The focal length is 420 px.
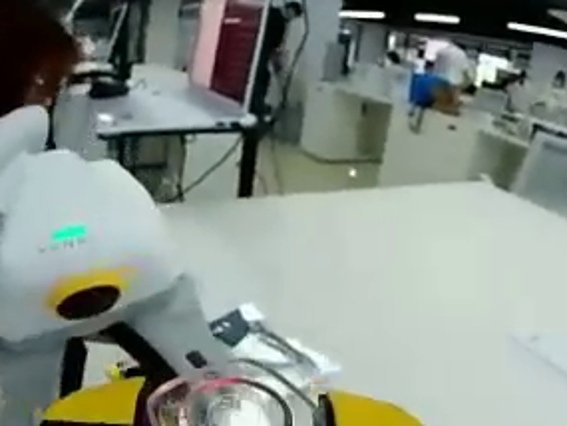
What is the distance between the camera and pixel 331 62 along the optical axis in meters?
4.241

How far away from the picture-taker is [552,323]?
45.2 cm

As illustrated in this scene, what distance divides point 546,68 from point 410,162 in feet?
9.699

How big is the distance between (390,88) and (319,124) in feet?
2.470

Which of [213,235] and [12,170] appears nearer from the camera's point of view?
[12,170]

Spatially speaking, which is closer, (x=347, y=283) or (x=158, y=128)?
(x=347, y=283)

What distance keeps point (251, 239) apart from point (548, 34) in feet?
17.933

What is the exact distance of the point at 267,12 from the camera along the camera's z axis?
0.625 meters

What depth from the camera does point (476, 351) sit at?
396 mm

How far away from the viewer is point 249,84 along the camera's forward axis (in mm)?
665

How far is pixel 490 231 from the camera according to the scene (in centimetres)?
73.5

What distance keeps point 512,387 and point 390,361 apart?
0.130 metres

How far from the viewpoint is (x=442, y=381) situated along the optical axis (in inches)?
13.83

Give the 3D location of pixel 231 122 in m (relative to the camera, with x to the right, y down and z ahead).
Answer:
(-0.083, -0.147, 0.675)

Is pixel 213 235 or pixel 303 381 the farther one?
pixel 213 235

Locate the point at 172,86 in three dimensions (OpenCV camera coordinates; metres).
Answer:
(-0.265, -0.305, 0.963)

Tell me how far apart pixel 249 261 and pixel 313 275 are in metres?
0.081

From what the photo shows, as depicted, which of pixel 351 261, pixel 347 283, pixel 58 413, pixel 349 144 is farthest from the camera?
pixel 349 144

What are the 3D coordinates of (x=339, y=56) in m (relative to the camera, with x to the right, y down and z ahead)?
(0.611, -1.628, 4.213)

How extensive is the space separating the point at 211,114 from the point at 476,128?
2.202m

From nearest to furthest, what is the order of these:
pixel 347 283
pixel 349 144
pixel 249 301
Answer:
pixel 249 301 < pixel 347 283 < pixel 349 144

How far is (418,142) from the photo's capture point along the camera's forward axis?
2.843 m

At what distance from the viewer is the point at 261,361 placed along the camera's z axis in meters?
0.348
